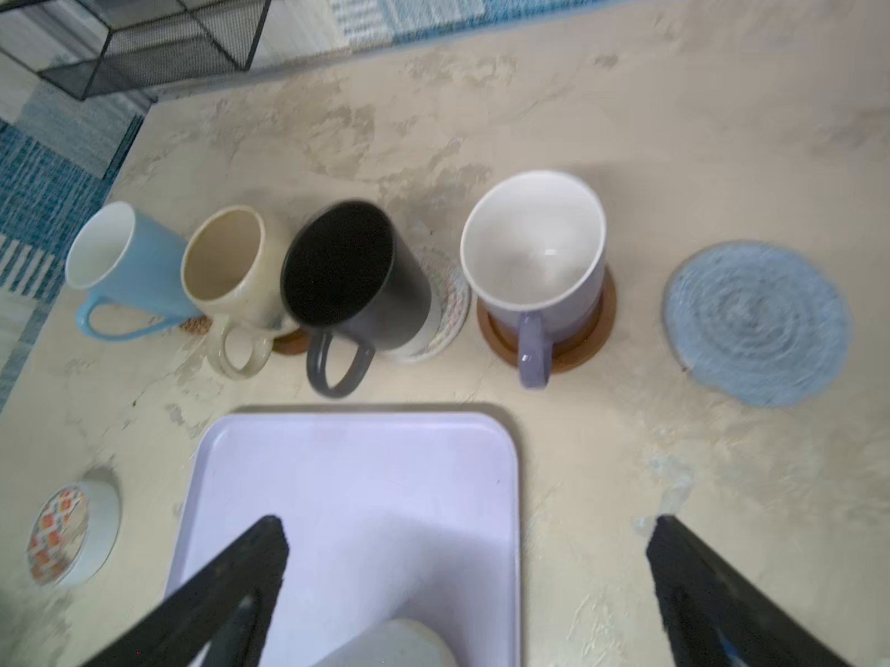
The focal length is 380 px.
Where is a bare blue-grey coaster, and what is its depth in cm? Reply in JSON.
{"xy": [759, 323], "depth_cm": 25.8}
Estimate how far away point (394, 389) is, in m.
0.331
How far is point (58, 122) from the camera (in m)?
0.592
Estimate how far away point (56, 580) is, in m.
0.353
